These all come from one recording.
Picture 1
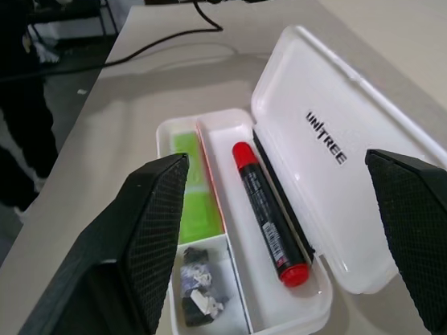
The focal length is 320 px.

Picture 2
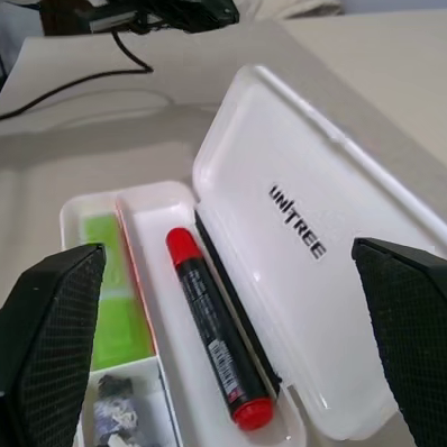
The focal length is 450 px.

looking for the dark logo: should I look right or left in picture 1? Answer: right
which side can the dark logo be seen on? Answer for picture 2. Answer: right
